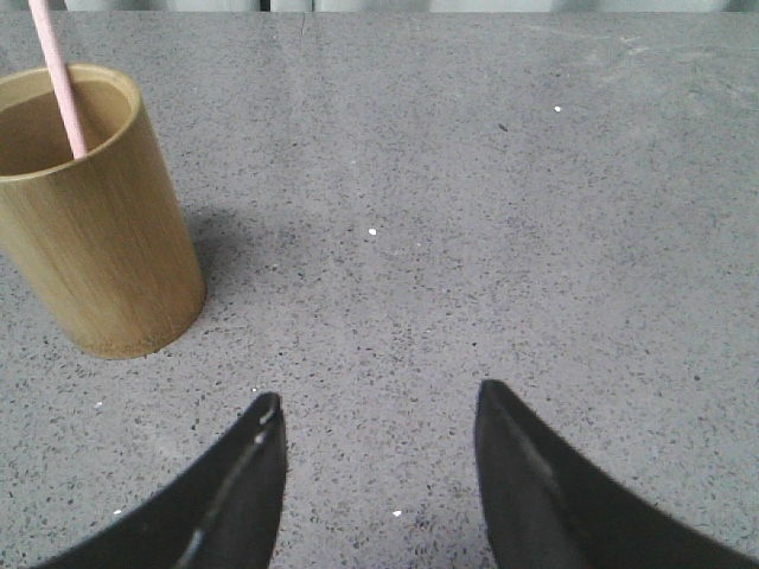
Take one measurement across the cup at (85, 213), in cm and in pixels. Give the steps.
Real size ≈ 14.6 cm
Endpoints: (36, 69), (134, 356)
Size in the image = √((134 − 36)² + (356 − 69)²) = 303 px
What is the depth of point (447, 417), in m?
0.297
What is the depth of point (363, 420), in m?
0.295
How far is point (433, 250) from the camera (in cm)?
37.3
